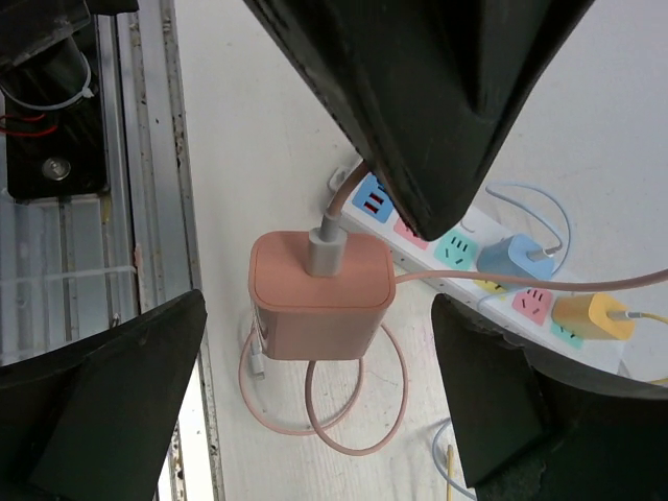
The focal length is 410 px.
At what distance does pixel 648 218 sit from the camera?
1.500 ft

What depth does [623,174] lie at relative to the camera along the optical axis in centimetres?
46.4

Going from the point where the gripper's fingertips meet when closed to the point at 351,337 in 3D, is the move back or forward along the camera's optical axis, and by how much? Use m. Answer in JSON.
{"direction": "back", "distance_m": 0.020}

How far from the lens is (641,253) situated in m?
0.444

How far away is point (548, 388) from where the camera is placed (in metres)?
0.071

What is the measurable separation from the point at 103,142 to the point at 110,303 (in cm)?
13.4

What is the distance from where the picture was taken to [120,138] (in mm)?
351

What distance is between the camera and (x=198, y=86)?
372mm

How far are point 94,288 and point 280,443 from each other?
18.8cm

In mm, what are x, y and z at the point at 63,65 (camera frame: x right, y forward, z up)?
(-199, 297, 141)

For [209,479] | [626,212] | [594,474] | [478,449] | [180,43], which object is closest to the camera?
[594,474]

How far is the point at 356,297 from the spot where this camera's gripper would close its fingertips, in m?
0.036

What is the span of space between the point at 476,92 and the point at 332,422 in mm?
303

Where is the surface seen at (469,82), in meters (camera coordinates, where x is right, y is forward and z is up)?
(0.025, 0.074, 0.032)

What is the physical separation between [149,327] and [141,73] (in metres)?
0.350

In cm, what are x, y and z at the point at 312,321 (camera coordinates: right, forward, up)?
(-0.6, 11.8, -1.9)

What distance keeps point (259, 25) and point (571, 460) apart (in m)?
0.441

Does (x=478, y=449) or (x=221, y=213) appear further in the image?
(x=221, y=213)

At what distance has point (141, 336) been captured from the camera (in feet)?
0.336

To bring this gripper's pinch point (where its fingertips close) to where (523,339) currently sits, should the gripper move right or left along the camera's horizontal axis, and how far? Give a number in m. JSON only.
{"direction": "right", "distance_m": 0.054}

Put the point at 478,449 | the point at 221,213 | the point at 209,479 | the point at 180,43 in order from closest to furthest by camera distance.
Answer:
the point at 478,449
the point at 209,479
the point at 221,213
the point at 180,43

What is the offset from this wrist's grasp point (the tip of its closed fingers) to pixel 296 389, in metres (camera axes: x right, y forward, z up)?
(-0.024, 0.180, -0.091)

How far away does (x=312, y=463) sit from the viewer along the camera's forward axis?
319 mm

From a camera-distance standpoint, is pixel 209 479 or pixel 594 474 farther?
pixel 209 479

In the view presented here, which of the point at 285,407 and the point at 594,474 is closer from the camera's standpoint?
the point at 594,474

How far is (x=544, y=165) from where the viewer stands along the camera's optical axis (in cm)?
44.1

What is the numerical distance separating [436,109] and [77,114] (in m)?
0.361
